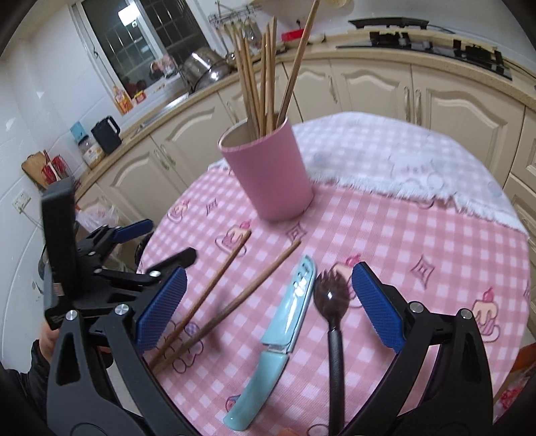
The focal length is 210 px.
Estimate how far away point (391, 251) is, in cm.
17.4
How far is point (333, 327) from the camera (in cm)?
14.7
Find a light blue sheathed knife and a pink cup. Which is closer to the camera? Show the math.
Light blue sheathed knife: at (285, 321), depth ~ 16.3 cm
Pink cup: at (269, 170), depth ~ 20.4 cm
Compare the depths: 16.3 < 20.4
Answer: light blue sheathed knife
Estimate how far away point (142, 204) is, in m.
1.080
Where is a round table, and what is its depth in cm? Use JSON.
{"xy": [419, 174], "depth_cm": 21.4}
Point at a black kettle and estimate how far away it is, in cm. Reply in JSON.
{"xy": [107, 133], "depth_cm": 94.3}
